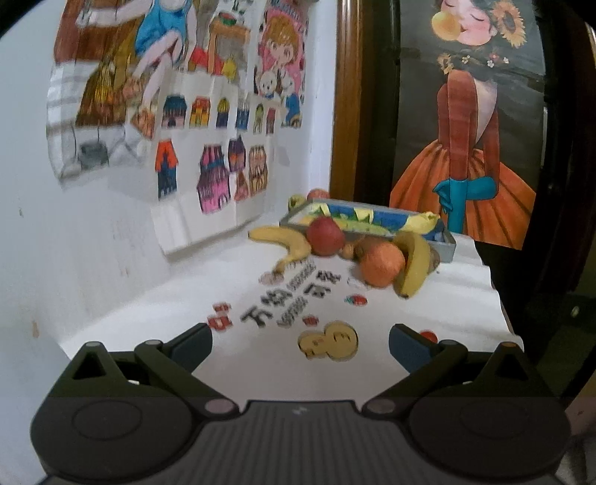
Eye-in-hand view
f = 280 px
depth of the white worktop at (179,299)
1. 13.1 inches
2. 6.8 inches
1. 13.1 inches
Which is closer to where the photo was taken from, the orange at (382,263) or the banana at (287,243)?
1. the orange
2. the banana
1. the orange
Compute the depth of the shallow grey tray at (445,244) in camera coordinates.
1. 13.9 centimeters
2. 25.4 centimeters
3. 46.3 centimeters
3. 46.3 centimeters
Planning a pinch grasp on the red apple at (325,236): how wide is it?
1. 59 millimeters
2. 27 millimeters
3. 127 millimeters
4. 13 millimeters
1. 59 millimeters
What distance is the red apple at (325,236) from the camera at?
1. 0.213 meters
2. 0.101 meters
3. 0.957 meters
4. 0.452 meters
4. 0.452 meters
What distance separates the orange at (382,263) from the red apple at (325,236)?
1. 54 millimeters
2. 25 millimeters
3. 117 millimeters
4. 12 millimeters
3. 117 millimeters
